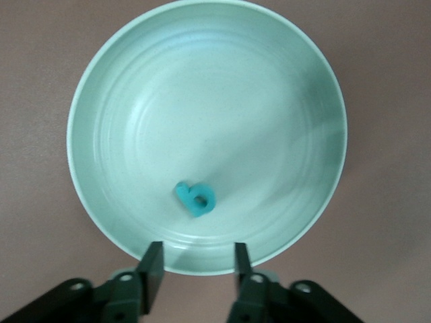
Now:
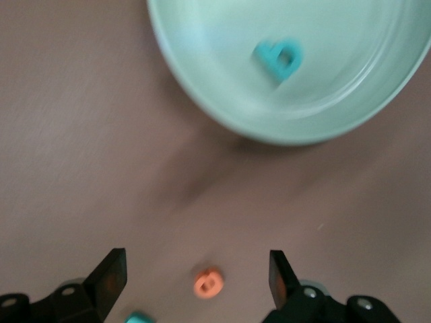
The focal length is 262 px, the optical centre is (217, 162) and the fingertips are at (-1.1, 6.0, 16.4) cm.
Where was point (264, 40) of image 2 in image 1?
[183, 182]
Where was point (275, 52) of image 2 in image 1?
[191, 196]
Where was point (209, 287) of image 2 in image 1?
out of view
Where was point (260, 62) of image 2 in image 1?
[179, 199]
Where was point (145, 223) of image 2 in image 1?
out of view
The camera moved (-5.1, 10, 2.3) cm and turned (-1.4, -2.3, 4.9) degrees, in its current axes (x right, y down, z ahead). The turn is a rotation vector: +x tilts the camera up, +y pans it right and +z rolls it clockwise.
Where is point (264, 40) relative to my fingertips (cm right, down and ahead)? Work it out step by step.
In image 1: (183, 182)
Lens distortion: small
Corrected for the turn = (183, 182) rotated by (1.4, 2.3, -4.9) degrees = (195, 178)
Disparity in y = 178 - 40 = 138 px
Pixels from centre = 178 - 162 = 16 px
Depth = (focal length * move down - pixels from centre * move ahead) / disparity = (262 * 10 - 16 * 2.3) / 138 = (2620 - 36.8) / 138 = 2583.2 / 138 = 18.7 cm
Right of the camera = (x - centre x) * depth / focal length = (264 - 217) * 18.7 / 262 = 3.4 cm
Down from the camera = (y - centre y) * depth / focal length = (40 - 162) * 18.7 / 262 = -8.7 cm
From the fingertips = (right, down, depth) - fingertips = (3.4, -8.7, 18.7) - (-1.1, 6.0, 16.4) = (4.5, -14.7, 2.3) cm
Between the fingers? no
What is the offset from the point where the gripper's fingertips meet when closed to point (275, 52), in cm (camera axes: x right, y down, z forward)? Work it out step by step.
In image 1: (191, 196)
Lens distortion: small
Corrected for the turn = (191, 196) rotated by (1.4, 2.3, -4.9) degrees = (204, 191)
Disparity in y = 191 - 52 = 139 px
Pixels from centre = 191 - 162 = 29 px
Depth = (focal length * move down - pixels from centre * move ahead) / disparity = (262 * 10 - 29 * 2.3) / 139 = (2620 - 66.7) / 139 = 2553.3 / 139 = 18.4 cm
Right of the camera = (x - centre x) * depth / focal length = (275 - 217) * 18.4 / 262 = 4.1 cm
Down from the camera = (y - centre y) * depth / focal length = (52 - 162) * 18.4 / 262 = -7.7 cm
From the fingertips = (right, down, depth) - fingertips = (4.1, -7.7, 18.4) - (-1.1, 6.0, 16.4) = (5.2, -13.7, 2.0) cm
Between the fingers? no
